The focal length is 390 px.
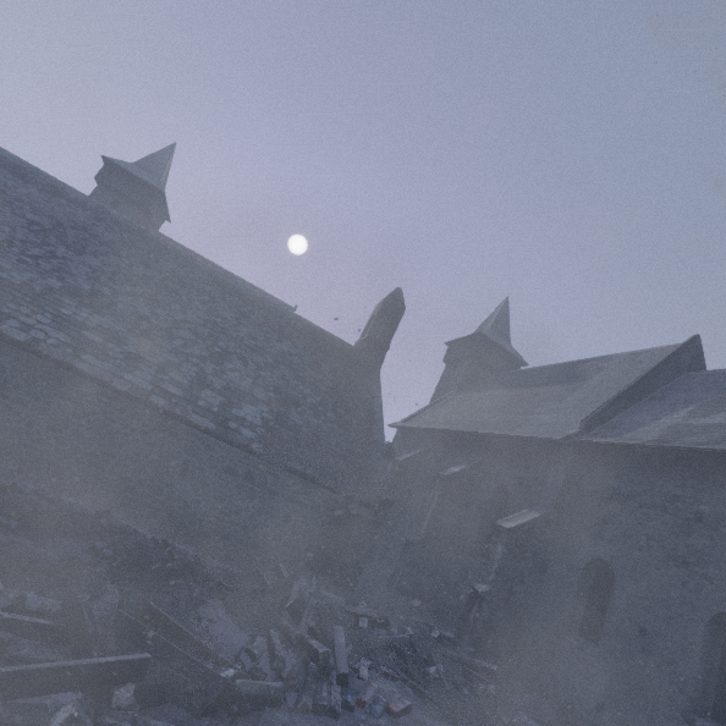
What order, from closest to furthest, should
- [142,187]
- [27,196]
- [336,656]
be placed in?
[336,656] < [27,196] < [142,187]

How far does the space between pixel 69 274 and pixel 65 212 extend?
4609 mm

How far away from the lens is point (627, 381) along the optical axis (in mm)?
14465

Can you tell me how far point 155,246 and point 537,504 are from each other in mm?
17968

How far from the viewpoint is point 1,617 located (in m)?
4.03

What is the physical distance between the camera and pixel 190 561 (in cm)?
738

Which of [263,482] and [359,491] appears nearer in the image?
[263,482]

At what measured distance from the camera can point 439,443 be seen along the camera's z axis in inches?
771

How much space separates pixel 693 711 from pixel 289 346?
1498 cm

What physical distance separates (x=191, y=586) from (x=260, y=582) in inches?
87.0

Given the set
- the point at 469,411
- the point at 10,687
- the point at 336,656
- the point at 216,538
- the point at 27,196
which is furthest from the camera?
the point at 469,411

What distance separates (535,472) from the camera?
13.2 m

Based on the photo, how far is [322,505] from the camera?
1199 cm

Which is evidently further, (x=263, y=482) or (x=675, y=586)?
(x=263, y=482)

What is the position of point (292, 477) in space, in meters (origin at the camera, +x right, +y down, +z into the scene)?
(-2.13, 3.47, 11.82)

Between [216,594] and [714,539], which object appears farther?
[714,539]

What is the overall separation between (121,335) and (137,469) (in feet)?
13.6

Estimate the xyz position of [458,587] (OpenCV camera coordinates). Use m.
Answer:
(3.34, 7.81, 13.58)

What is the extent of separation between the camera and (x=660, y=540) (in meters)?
9.25

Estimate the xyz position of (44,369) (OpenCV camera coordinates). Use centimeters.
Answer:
(-823, 18, 1008)

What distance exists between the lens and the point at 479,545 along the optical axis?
556 inches

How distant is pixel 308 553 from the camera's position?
1168 cm

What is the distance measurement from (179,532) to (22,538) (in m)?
3.93
